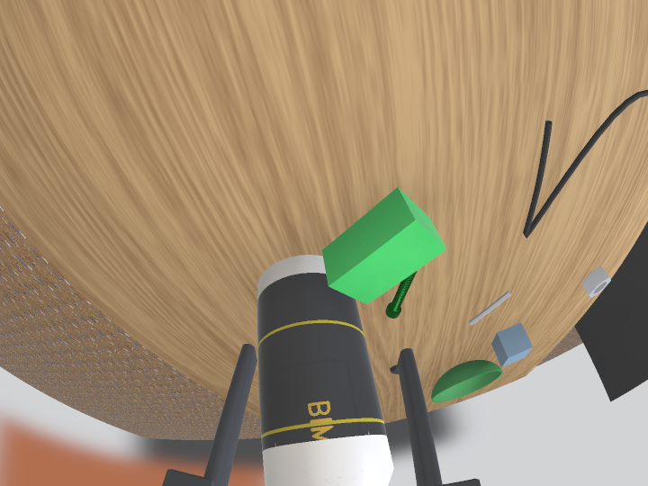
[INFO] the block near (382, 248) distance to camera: 15.6 centimeters.
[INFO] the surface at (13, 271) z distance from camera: 105.8 centimeters.
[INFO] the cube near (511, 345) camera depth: 32.9 centimeters.
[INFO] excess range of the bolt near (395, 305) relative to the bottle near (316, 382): 10.1 centimeters.
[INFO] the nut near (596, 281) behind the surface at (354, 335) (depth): 11.7 centimeters.
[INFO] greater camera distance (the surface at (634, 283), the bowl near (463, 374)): The surface at (634, 283).
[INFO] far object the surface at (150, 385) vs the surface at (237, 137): The surface at (150, 385).
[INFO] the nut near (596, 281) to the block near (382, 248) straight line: 34.6 centimeters.
